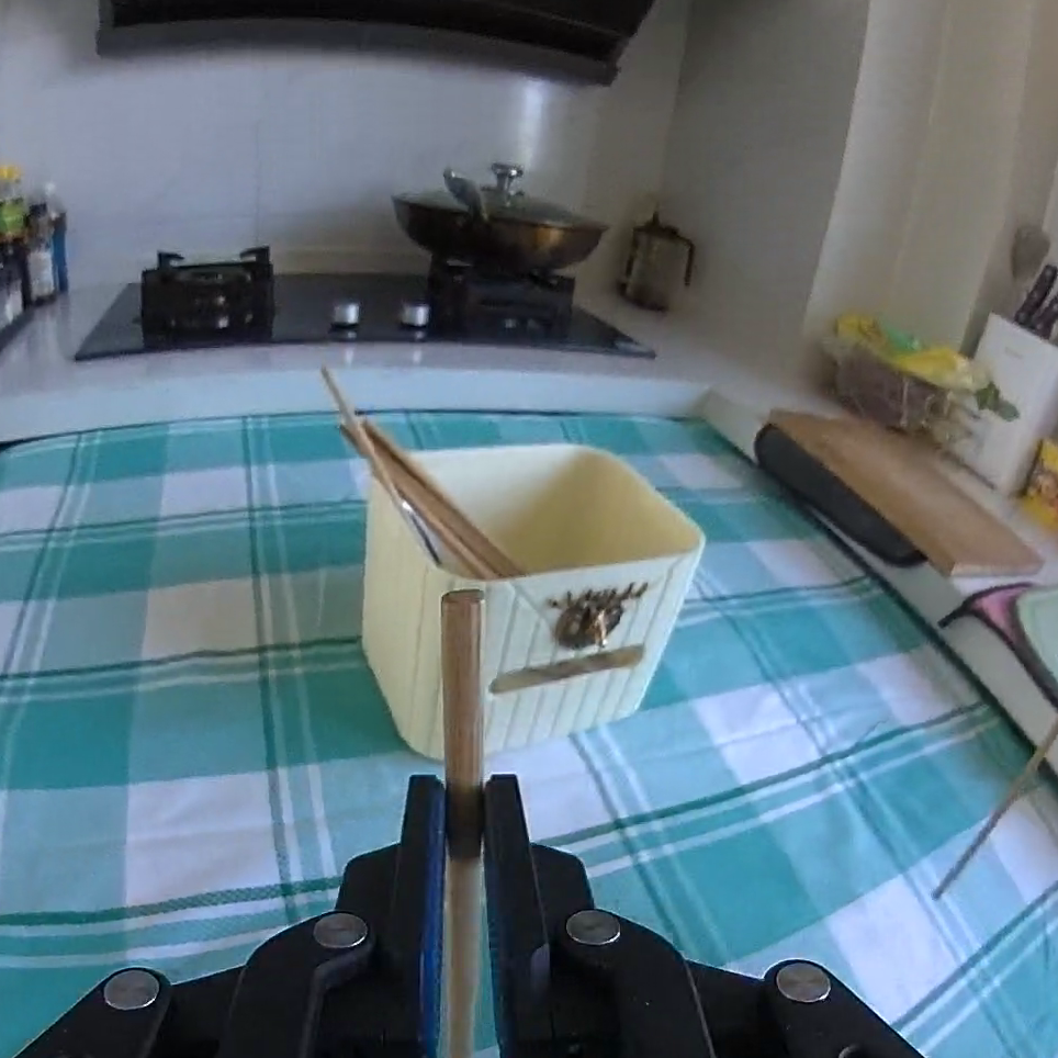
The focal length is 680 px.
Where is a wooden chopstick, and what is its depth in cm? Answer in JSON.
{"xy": [459, 622], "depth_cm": 11.1}
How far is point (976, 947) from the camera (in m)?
0.287
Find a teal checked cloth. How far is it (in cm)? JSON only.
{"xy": [130, 741], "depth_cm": 34.9}
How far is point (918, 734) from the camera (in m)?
0.428
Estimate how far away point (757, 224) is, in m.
0.913
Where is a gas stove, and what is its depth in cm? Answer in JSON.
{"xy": [178, 305], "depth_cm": 76.7}
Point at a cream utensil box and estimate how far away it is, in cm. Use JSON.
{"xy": [574, 637], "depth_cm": 33.5}
